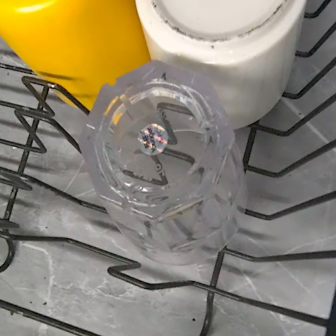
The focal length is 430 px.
Of the two, the spot at <142, 1> and the spot at <153, 191>, the one nearest the camera is the spot at <153, 191>.
Of the two, the spot at <89, 196> and the spot at <158, 124>, the one nearest the camera is the spot at <158, 124>.
Of the two, the spot at <44, 127> and the spot at <179, 160>, the one nearest the camera is the spot at <179, 160>.
The z-distance from the camera to the spot at <138, 74> is 19.6 centimeters.
The estimated distance from the spot at <89, 196> to the spot at <142, 1> is 13.9 centimeters.
